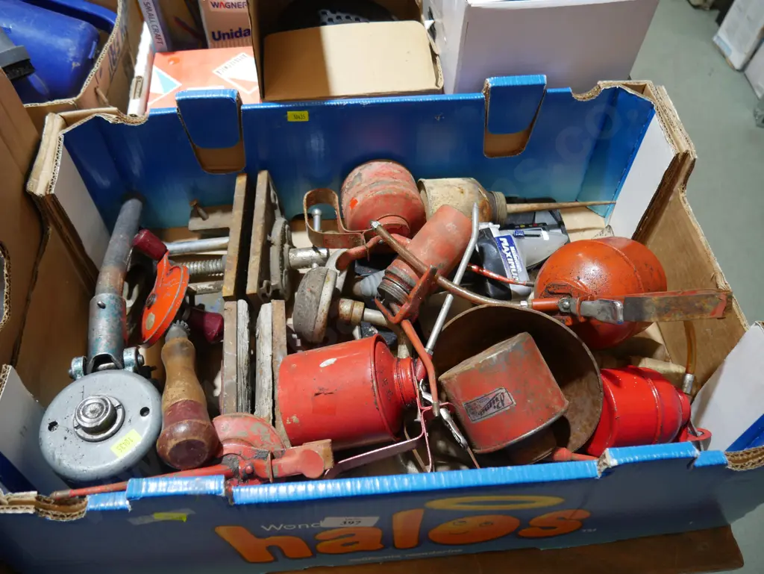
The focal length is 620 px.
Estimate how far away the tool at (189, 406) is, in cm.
53.4
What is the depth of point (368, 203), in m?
0.64
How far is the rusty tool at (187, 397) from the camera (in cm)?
53.4
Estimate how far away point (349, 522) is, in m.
0.45
